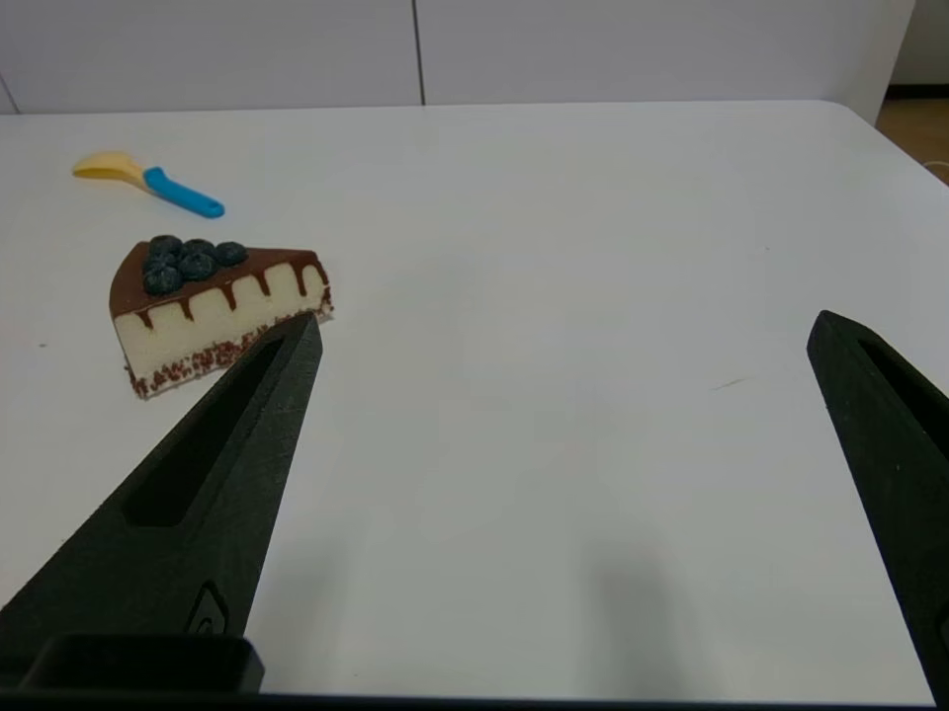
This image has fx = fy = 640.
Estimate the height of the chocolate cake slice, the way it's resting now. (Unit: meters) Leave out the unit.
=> 0.052
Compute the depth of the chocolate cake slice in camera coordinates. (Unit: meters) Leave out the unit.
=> 0.283
